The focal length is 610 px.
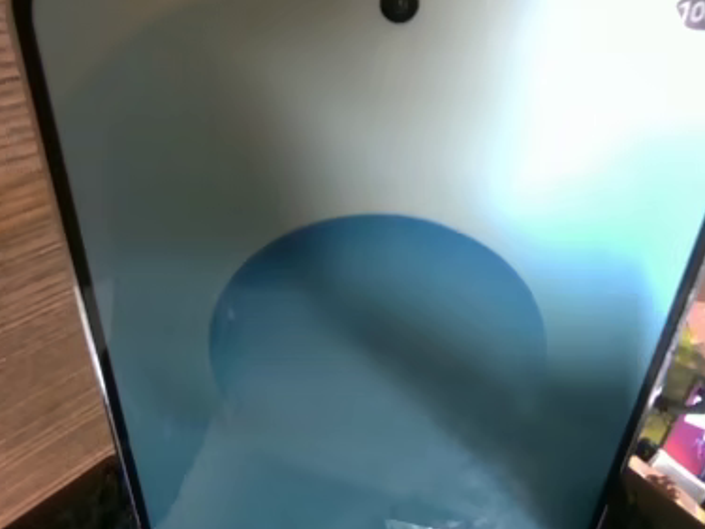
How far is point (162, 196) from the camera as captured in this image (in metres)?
0.068

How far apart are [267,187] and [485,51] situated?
0.026 meters

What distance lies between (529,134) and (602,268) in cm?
1.8

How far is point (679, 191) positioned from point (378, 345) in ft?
0.123

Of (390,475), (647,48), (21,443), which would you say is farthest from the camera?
(21,443)

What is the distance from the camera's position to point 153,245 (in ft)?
0.233

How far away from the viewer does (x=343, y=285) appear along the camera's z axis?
7.2cm

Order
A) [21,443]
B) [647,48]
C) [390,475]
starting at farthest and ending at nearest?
[21,443] → [390,475] → [647,48]

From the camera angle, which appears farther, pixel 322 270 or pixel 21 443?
pixel 21 443

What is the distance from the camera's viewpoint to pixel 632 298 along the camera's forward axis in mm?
68

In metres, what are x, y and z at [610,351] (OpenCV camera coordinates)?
(0.031, 0.010, 0.072)

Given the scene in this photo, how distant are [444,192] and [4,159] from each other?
103mm

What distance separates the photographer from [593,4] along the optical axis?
54 mm

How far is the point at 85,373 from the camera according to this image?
16.6cm

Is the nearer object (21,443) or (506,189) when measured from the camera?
(506,189)

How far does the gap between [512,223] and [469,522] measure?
0.046m

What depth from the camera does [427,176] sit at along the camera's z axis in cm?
6.4

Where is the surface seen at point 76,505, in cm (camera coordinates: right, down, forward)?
(-3.4, 2.9, 7.4)

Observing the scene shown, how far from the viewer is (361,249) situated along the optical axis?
6.9 cm

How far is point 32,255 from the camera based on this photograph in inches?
5.51

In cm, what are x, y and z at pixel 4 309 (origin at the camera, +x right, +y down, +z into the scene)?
(-7.9, 1.0, 14.0)
